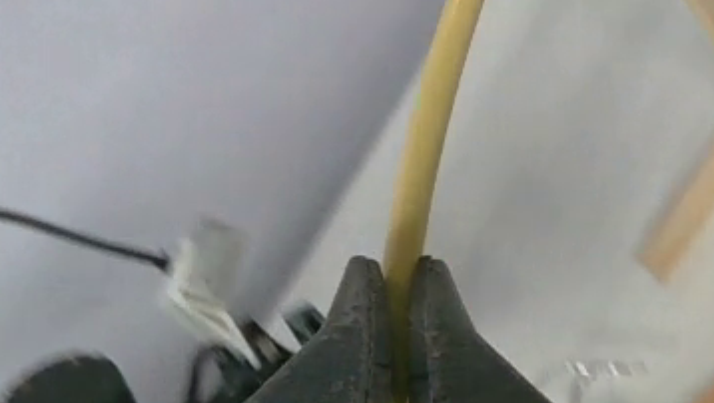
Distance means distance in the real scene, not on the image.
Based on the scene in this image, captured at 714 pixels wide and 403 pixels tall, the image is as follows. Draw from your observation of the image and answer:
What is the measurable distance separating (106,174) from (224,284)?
0.343 metres

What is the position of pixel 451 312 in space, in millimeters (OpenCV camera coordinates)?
(13, 15, 116)

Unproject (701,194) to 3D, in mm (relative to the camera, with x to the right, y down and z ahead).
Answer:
(220, -5, 537)

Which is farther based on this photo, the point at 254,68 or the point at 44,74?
the point at 254,68

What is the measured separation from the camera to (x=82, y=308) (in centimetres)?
76.3

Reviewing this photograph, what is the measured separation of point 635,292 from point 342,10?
0.418 m

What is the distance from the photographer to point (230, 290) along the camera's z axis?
0.441 meters

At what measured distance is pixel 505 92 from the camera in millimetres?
704

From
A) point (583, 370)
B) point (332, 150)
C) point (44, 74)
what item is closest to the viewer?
point (583, 370)

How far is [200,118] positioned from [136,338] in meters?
0.209

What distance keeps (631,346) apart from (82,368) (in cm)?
32.3

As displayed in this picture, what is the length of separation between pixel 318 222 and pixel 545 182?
0.305 meters

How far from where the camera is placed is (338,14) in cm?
82.2

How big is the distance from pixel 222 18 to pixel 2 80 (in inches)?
7.40

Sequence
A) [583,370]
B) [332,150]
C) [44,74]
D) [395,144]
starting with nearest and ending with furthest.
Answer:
[583,370] < [44,74] < [395,144] < [332,150]

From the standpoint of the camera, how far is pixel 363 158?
0.881 m

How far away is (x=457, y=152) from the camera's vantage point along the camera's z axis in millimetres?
709

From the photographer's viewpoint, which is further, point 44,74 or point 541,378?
point 44,74

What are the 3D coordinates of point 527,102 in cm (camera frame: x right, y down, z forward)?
(13.8, -8.0, 68.3)

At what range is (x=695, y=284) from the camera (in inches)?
20.33

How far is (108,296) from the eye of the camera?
77.5 cm

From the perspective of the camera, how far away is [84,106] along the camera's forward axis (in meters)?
0.714
